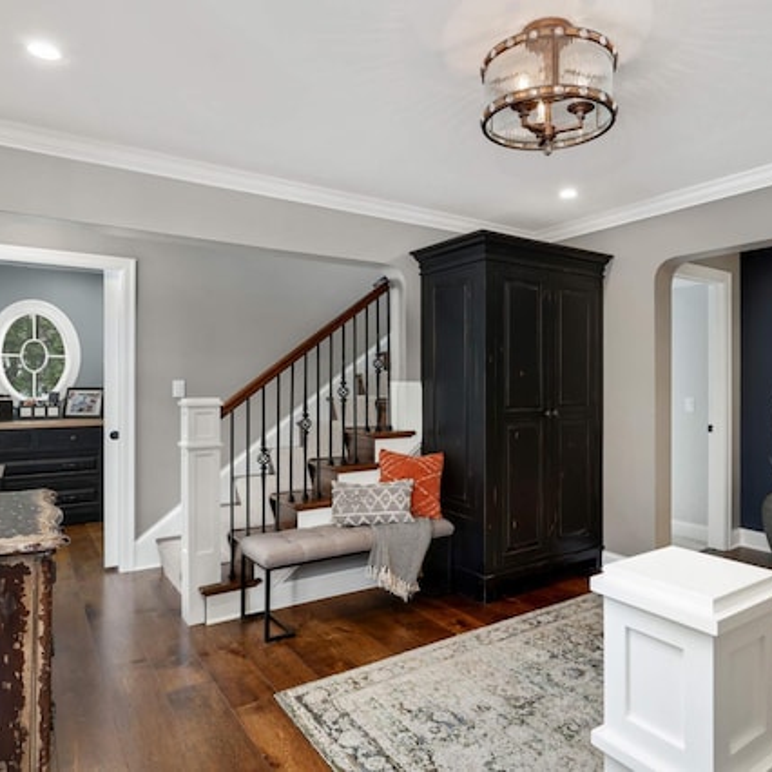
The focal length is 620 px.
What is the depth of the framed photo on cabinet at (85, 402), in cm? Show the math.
Endpoints: (64, 403), (103, 403)
True span ~ 37.1 cm
Apparent span = 103 - 64 = 39 px
Depth = focal length * true span / apparent span = 620 * 37.1 / 39 = 589.8 cm
